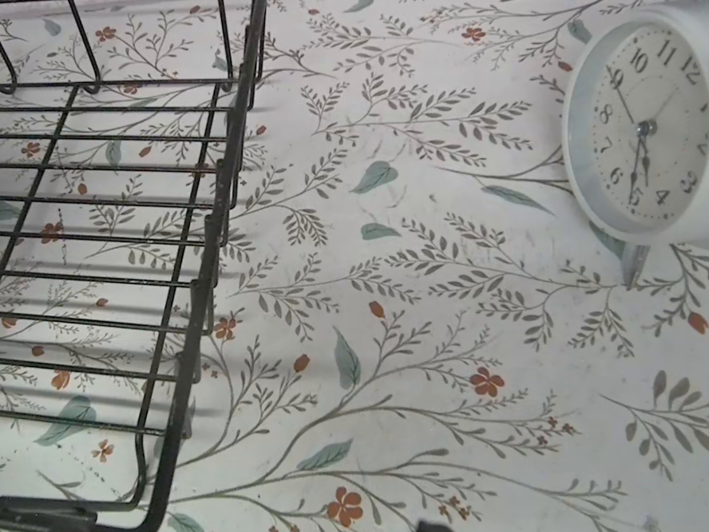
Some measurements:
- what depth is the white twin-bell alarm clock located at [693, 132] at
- It's 26.1 cm away.
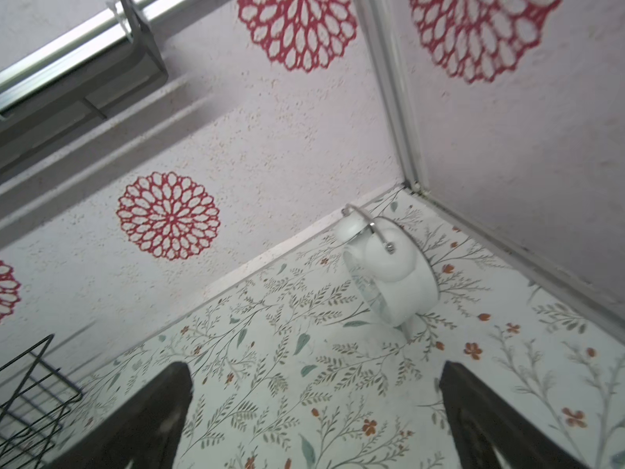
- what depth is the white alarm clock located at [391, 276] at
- It's 24.5 cm away.
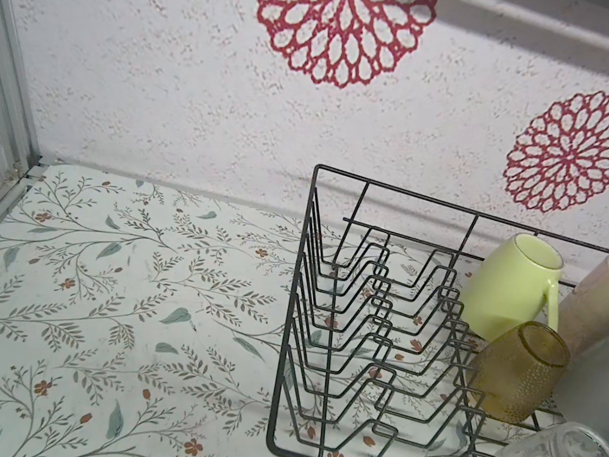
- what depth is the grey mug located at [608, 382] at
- It's 39.8 cm away.
